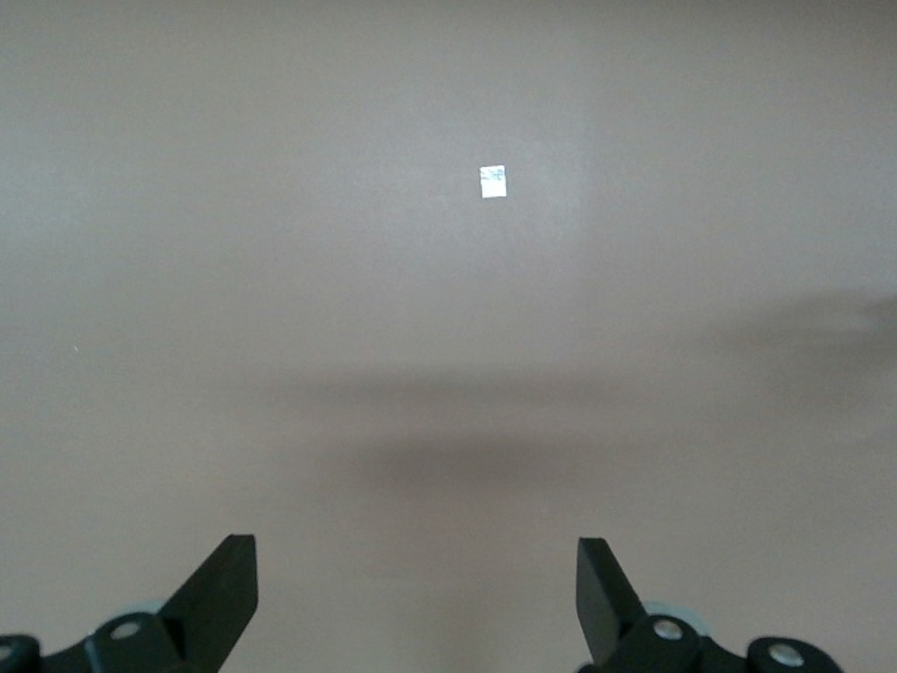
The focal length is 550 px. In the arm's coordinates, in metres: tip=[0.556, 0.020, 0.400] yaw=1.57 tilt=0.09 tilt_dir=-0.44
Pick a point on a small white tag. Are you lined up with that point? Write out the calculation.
Small white tag: at (494, 182)
Spot straight below the gripper: (457, 337)
Gap right in the picture ≈ 0.039 m
Gap up in the picture ≈ 0.155 m
Picture right, in the arm's axes = (cos(yaw), sin(yaw)) = (cos(1.57), sin(1.57)) = (0.001, 1.000)
Picture up, in the arm's axes = (-sin(yaw), cos(yaw)) = (-1.000, 0.001)
Move = gap right × picture right + gap up × picture up = 0.039 × (0.001, 1.000) + 0.155 × (-1.000, 0.001) = (-0.155, 0.039) m
Target = tip + move = (0.556, 0.020) + (-0.155, 0.039) = (0.401, 0.059) m
Length of the move = √((-0.155)² + 0.039²) = 0.160 m
Lined up (within 0.02 m)? 0.160 ≥ 0.02, so no
